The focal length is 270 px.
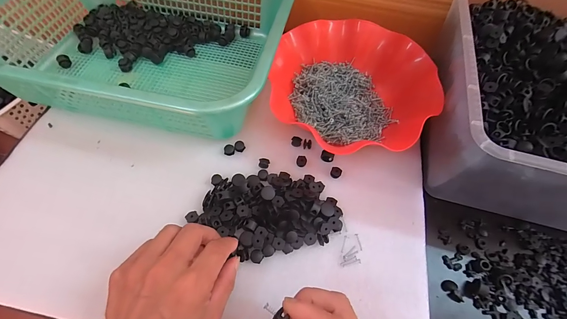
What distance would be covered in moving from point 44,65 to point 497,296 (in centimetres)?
67.0

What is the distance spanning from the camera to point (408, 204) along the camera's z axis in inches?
13.34

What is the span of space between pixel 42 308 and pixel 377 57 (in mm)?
500

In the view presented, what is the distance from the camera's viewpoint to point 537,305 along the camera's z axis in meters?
0.295

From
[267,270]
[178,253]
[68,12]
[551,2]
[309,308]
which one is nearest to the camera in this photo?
[309,308]

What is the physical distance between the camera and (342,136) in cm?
34.7

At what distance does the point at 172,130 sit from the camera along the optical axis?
35.3cm

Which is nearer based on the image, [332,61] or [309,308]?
[309,308]

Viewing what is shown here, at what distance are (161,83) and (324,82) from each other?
0.797ft

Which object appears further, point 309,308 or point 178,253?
point 178,253

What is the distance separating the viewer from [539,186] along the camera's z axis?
0.266 m

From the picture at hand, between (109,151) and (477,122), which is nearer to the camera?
(477,122)

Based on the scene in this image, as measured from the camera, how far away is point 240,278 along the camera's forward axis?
28.9cm

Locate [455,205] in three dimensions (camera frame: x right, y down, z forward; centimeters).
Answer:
(21.9, 5.8, 34.8)

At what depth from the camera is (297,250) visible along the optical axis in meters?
0.305

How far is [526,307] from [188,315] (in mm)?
349

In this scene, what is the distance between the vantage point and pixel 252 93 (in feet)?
0.924

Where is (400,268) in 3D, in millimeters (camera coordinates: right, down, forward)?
(129, 121, 302)

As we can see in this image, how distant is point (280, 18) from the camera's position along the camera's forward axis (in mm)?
347

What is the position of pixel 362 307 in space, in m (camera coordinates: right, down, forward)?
(0.081, 0.152, 0.280)

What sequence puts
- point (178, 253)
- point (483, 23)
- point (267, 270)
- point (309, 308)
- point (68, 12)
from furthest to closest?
point (68, 12) > point (483, 23) > point (267, 270) > point (178, 253) > point (309, 308)

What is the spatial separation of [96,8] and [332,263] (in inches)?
22.37

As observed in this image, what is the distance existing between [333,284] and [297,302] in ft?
0.327
